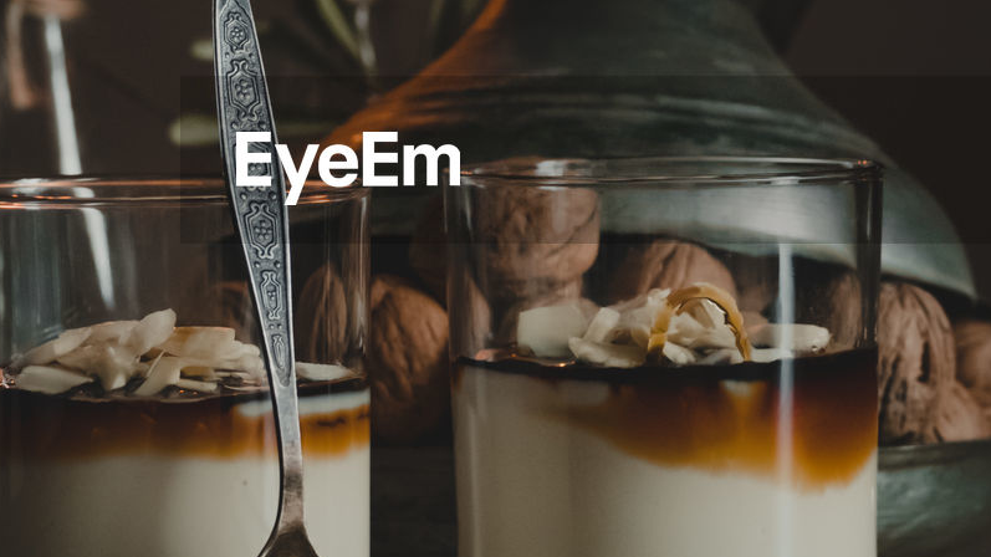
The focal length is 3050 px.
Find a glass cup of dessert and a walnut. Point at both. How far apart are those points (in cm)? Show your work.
Glass cup of dessert: pixel (121, 450), depth ≈ 49.6 cm
Walnut: pixel (407, 362), depth ≈ 58.5 cm
Gap across the image ≈ 4.7 cm
Depth gap = 58.5 - 49.6 = 8.9 cm
Distance = √(gap across the image² + depth gap²) = √(4.7² + 8.9²) = 10.1 cm
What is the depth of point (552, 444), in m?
0.521
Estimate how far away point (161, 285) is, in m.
0.509
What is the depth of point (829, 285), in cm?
53.1
